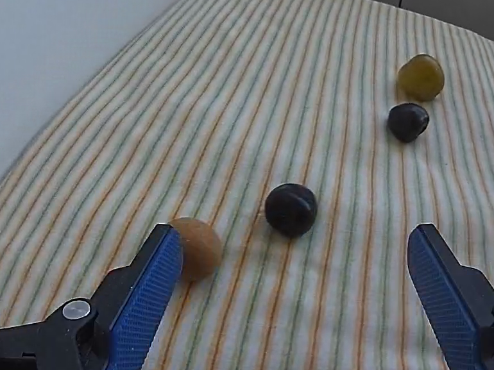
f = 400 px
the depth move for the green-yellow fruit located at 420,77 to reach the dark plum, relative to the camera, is closer
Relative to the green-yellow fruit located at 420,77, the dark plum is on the left in the image.
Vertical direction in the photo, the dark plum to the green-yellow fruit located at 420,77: up.
